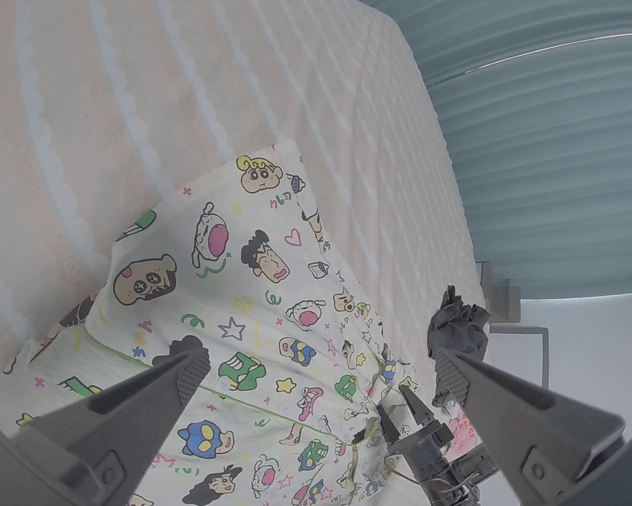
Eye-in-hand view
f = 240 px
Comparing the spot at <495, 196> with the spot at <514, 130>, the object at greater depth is the spot at <495, 196>.
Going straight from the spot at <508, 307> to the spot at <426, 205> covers 1491 mm.
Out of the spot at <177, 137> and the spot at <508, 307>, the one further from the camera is the spot at <508, 307>.
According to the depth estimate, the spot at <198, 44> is 199 mm from the camera.
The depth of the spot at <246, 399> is 220 mm.
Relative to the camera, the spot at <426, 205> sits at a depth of 656 mm.
